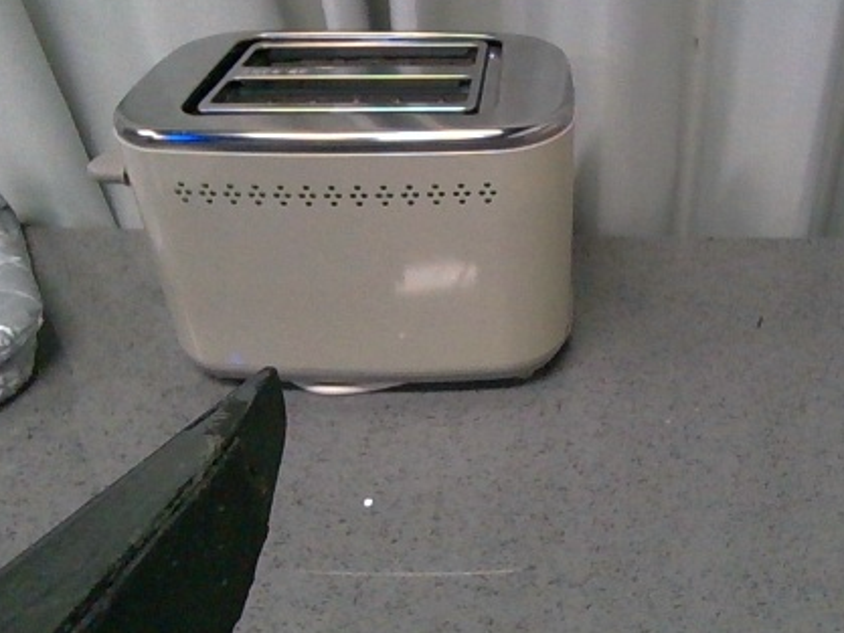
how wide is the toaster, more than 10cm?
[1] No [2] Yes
2
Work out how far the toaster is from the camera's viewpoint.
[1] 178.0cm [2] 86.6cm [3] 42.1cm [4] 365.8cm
3
